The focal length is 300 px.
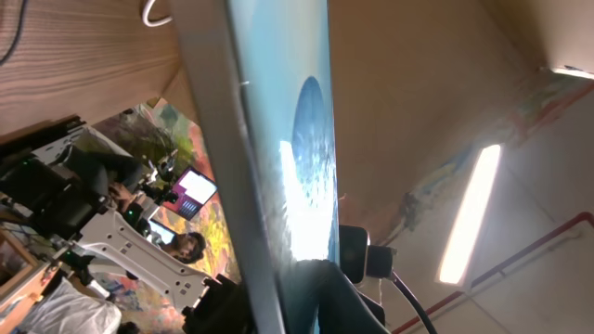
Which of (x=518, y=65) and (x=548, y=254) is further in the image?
(x=548, y=254)

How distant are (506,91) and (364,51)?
16.53 inches

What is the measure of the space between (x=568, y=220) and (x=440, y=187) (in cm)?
82.8

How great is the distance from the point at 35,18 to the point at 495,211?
2.628 meters

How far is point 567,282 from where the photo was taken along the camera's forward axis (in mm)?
1952

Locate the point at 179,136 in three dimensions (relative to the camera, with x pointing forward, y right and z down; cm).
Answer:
(249.1, -97.8, -25.9)

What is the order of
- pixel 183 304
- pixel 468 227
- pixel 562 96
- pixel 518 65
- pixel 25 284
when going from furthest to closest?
1. pixel 562 96
2. pixel 468 227
3. pixel 25 284
4. pixel 518 65
5. pixel 183 304

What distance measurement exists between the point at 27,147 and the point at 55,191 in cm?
8.0

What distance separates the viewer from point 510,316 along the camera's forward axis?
207.7 centimetres

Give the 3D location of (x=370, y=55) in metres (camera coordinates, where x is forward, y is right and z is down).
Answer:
(0.824, 0.201, -0.310)

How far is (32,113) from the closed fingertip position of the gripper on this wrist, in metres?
0.517

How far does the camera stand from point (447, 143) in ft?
3.019

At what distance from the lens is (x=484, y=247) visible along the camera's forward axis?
2211mm

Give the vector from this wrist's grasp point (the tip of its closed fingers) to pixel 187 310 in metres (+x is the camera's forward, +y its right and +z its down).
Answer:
(0.333, -0.157, 0.170)

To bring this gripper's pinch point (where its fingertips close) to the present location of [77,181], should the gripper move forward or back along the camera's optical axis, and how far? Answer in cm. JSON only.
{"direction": "forward", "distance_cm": 37.6}

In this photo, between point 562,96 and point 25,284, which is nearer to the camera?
point 25,284

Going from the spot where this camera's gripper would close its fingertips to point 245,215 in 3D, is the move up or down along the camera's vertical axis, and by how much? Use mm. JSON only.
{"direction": "up", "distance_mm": 25}

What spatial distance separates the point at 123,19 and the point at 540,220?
260.0 centimetres

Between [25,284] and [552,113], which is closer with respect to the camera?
[25,284]

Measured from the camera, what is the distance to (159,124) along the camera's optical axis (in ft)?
8.019

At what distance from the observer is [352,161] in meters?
0.975

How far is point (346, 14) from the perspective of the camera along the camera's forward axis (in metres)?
0.784

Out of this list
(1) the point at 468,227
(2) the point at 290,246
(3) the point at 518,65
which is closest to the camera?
(2) the point at 290,246

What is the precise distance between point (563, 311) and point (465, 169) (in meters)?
1.105

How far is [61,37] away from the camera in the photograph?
36.2cm

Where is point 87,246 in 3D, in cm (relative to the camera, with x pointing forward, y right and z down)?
(42.8, -30.1, 11.3)

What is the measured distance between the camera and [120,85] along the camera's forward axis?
2.001 ft
